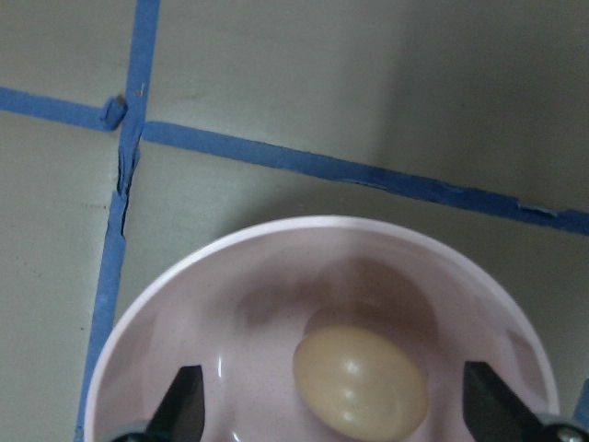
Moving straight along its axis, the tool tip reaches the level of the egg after 0.8 cm.
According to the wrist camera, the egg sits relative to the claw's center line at 0.6 cm down.
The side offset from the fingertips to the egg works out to 1.3 cm to the right.
